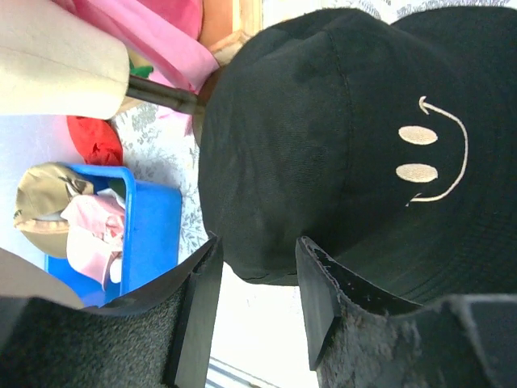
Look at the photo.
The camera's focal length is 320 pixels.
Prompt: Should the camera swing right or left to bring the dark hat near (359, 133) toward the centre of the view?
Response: Right

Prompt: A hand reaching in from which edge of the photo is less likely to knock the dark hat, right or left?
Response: Left

